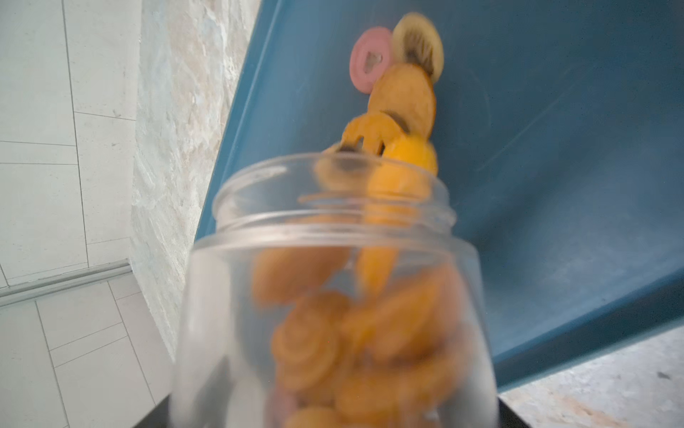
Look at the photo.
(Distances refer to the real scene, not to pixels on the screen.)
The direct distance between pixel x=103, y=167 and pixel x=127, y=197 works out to 3 inches.
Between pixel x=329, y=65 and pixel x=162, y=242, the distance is 16 inches.
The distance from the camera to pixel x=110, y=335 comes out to 20 inches.
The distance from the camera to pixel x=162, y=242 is 16 inches.
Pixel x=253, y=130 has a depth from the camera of 8 inches.
